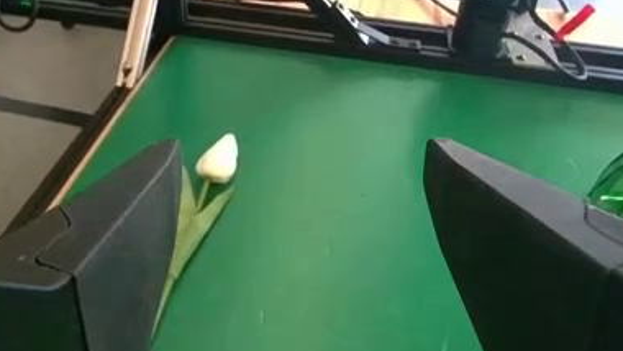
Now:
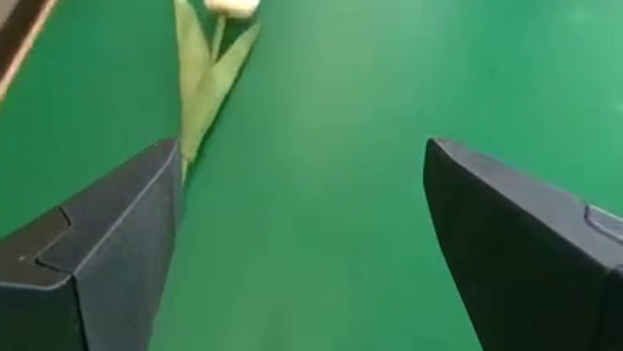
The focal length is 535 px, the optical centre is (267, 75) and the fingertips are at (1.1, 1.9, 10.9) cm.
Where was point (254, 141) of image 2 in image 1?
[221, 270]
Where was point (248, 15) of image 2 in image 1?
[225, 181]
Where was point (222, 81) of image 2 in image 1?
[202, 225]
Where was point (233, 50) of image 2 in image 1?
[213, 204]
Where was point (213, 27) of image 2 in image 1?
[200, 187]
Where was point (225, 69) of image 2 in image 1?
[206, 217]
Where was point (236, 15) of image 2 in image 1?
[217, 180]
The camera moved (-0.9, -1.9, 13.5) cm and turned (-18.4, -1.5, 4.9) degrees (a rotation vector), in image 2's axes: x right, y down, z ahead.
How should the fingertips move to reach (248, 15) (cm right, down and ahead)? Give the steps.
Same point in image 1: (225, 181)
Lens distortion: small
With the camera's turn undone = (225, 181) rotated by (18.4, 1.5, -4.9) degrees = (241, 10)
Disparity in x = 241 − 248 = -7 px, too small to triangulate
Depth ≈ 31.0 cm
Right of the camera = (x − centre x) × depth ÷ focal length = (248 − 267) × 31.0 ÷ 535 = -1.1 cm
Down from the camera = (y − centre y) × depth ÷ focal length = (15 − 75) × 31.0 ÷ 535 = -3.5 cm
Offset = (right, down, depth) − fingertips = (-1.1, -3.5, 31.0) − (1.1, 1.9, 10.9) = (-2.2, -5.4, 20.1) cm
Would closing now pinch that exact spot? no
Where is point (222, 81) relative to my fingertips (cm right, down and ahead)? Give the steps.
Same point in image 1: (202, 225)
Lens distortion: small
With the camera's turn undone = (202, 225) rotated by (18.4, 1.5, -4.9) degrees = (224, 54)
Disparity in y = 54 − 81 = -27 px
Pixels from centre = 54 − 75 = -21 px
Depth = (focal length × move down − pixels from centre × move ahead) ÷ disparity = (535 × (-1.9) − (-21) × 13.5) ÷ (-27) = (-1016.5 − (-283.5)) ÷ (-27) = -733 ÷ (-27) = 27.1 cm
Right of the camera = (x − centre x) × depth ÷ focal length = (222 − 267) × 27.1 ÷ 535 = -2.3 cm
Down from the camera = (y − centre y) × depth ÷ focal length = (81 − 75) × 27.1 ÷ 535 = 0.3 cm
Offset = (right, down, depth) − fingertips = (-2.3, 0.3, 27.1) − (1.1, 1.9, 10.9) = (-3.4, -1.6, 16.2) cm
Would closing now pinch that exact spot? no
